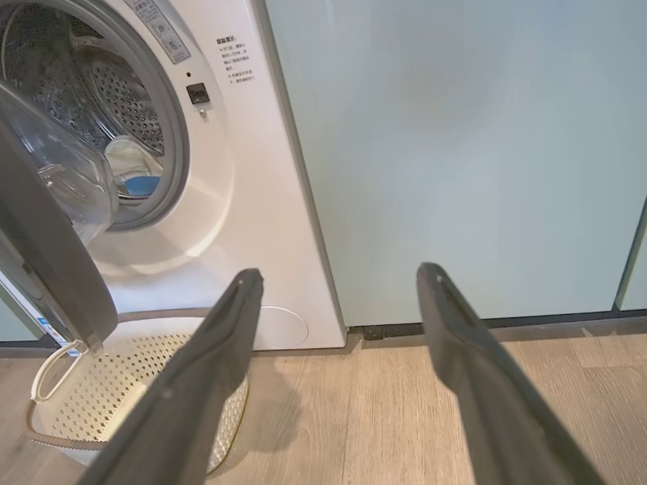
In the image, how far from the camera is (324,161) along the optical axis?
44.5 cm

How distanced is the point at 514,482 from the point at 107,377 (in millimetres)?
755

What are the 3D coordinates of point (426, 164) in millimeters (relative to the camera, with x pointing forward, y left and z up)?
(432, -121, 92)

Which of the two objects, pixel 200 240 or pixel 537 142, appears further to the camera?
pixel 200 240

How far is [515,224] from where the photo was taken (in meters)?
0.468

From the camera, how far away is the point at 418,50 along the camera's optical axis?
36.0 cm

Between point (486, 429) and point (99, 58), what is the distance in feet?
2.867

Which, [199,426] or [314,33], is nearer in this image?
[199,426]

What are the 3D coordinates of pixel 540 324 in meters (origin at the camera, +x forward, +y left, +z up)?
(0.586, -0.347, -0.133)

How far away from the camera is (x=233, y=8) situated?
35.6 centimetres

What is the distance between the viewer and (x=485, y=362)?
6.8 cm

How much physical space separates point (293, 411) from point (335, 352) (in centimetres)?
12.5

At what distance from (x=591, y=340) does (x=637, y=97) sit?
1.352 ft

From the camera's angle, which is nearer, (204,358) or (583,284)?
(204,358)

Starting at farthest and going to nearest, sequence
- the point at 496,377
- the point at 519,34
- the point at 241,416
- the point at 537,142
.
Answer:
the point at 241,416
the point at 537,142
the point at 519,34
the point at 496,377

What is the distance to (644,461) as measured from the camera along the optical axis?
1.459 feet

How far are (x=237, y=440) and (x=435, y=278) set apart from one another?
0.594 metres

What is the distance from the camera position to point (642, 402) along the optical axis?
0.503 m

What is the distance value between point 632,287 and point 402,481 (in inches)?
16.56

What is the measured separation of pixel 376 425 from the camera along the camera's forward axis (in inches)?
22.01

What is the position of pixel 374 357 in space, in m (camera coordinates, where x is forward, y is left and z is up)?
(0.658, -0.088, -0.200)

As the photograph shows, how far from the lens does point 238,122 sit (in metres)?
0.426

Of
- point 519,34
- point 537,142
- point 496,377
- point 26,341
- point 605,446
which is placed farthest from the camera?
point 26,341
